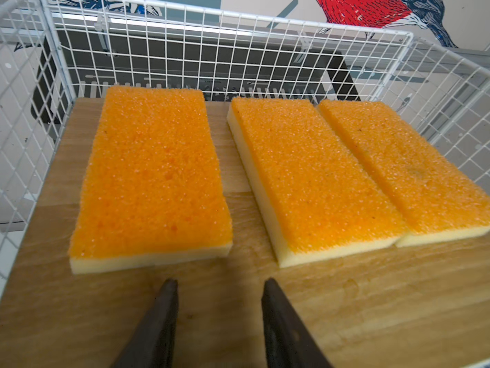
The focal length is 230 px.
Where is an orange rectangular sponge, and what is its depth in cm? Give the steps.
Location: (155, 213)
Endpoints: (83, 182), (219, 165)
Apparent span = √((219 − 83)² + (182 − 165)²) = 137 px
Real span ≈ 6.6 cm
Distance = focal length × real span ÷ apparent span = 230 × 6.6 ÷ 137 = 11.1 cm
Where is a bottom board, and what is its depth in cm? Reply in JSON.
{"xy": [444, 305], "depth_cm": 11.8}
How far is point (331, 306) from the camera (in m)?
0.109
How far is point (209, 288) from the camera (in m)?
0.106
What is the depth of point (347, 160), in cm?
15.0
